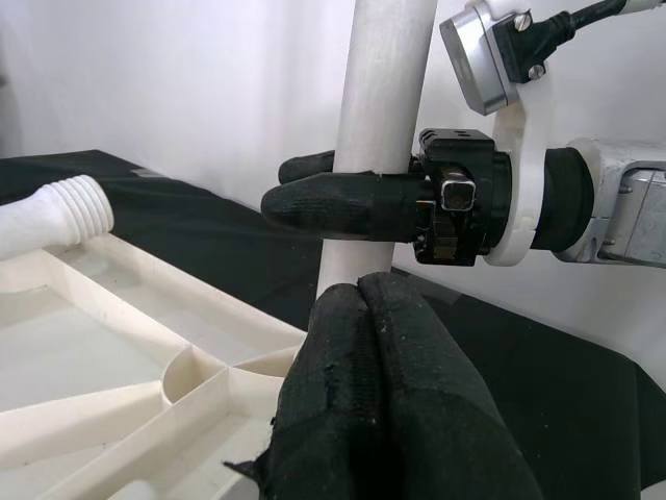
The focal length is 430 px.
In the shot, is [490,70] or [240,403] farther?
[240,403]

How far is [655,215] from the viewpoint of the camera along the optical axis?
0.173 metres

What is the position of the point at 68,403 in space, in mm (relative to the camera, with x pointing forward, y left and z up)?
(210, 133, -75)

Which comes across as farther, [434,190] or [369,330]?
[434,190]

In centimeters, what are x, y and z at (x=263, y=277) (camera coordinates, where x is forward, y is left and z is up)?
(42.4, 7.0, -2.4)

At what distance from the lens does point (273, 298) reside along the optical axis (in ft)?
1.286

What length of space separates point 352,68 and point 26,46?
3.111 feet

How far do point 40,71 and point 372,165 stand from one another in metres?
0.928

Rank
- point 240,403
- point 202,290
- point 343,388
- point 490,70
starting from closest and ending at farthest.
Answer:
1. point 343,388
2. point 490,70
3. point 240,403
4. point 202,290

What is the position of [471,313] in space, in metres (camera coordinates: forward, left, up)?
(0.409, -0.136, -0.058)

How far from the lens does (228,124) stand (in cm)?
56.0

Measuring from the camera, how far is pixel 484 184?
0.175 m

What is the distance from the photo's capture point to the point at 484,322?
399 millimetres

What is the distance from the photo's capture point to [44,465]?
200 mm

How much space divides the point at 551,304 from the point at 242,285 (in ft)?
0.973

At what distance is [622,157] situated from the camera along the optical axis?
0.171 metres

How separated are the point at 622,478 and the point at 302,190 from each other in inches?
11.15

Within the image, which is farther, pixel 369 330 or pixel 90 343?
pixel 90 343

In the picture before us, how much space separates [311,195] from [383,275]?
0.280 ft

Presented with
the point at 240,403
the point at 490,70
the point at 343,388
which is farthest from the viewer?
the point at 240,403

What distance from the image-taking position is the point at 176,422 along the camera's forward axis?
200mm

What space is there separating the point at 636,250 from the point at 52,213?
14.03 inches

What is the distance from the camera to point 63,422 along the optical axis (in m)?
0.209
